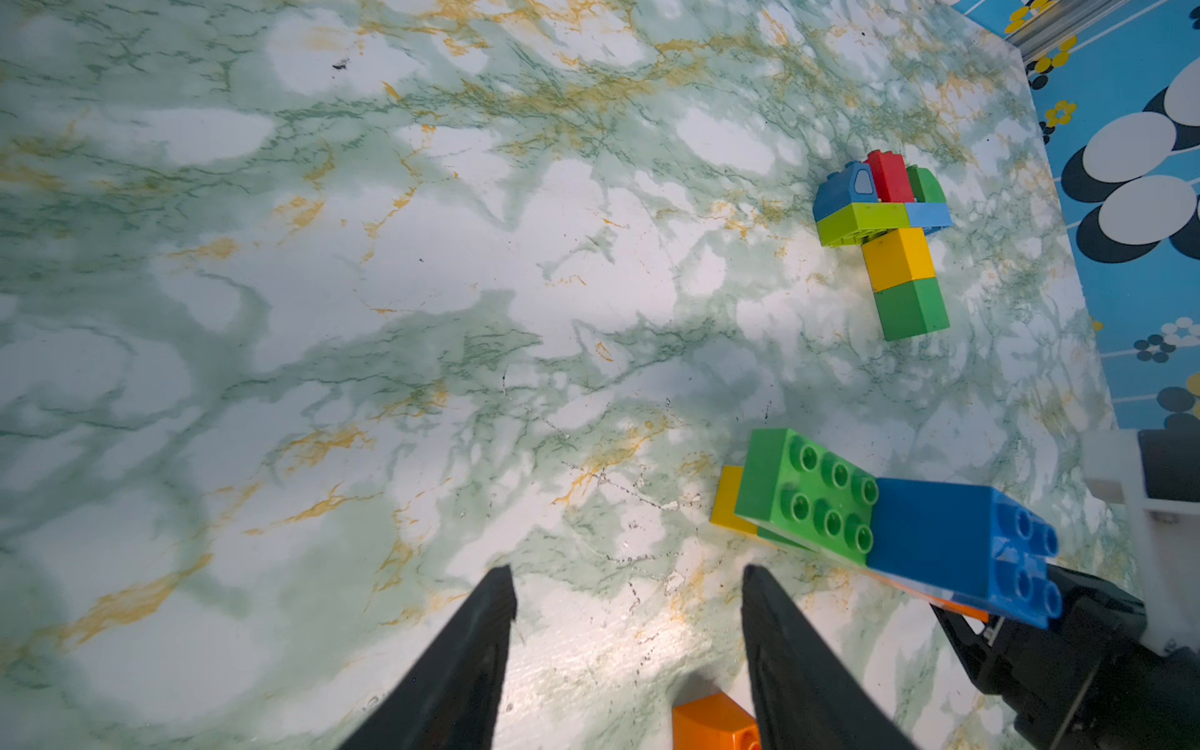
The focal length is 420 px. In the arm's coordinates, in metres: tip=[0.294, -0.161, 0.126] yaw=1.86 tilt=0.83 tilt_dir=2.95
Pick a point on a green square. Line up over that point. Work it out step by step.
Green square: pixel (806, 495)
Going straight down, the gripper lands at: (508, 525)
Offset right in the image ~ 0.078 m
Offset up in the image ~ 0.016 m
Image right, in the arm's axes = (cos(yaw), sin(yaw)) = (cos(1.86), sin(1.86)) = (-0.285, 0.958)
Image up, in the arm's axes = (-sin(yaw), cos(yaw)) = (-0.958, -0.285)
Move = offset right * image right + offset up * image up = 0.078 * (-0.285, 0.958) + 0.016 * (-0.958, -0.285) = (-0.038, 0.070) m
New position = tip + move = (0.294, -0.161) + (-0.038, 0.070) = (0.256, -0.091) m
Distance to move = sqrt((-0.038)**2 + 0.070**2) = 0.080 m
Lined up before moving (within 0.02 m)? 0.080 >= 0.02, so no
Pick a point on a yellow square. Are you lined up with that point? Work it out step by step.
Yellow square: pixel (897, 256)
Going straight down, the gripper lands at: (508, 525)
Offset right in the image ~ 0.275 m
Offset up in the image ~ 0.168 m
Image right, in the arm's axes = (cos(yaw), sin(yaw)) = (cos(1.86), sin(1.86)) = (-0.285, 0.958)
Image up, in the arm's axes = (-sin(yaw), cos(yaw)) = (-0.958, -0.285)
Move = offset right * image right + offset up * image up = 0.275 * (-0.285, 0.958) + 0.168 * (-0.958, -0.285) = (-0.239, 0.216) m
New position = tip + move = (0.294, -0.161) + (-0.239, 0.216) = (0.055, 0.055) m
Distance to move = sqrt((-0.239)**2 + 0.216**2) = 0.322 m
Lined up (within 0.02 m)? 0.322 >= 0.02, so no
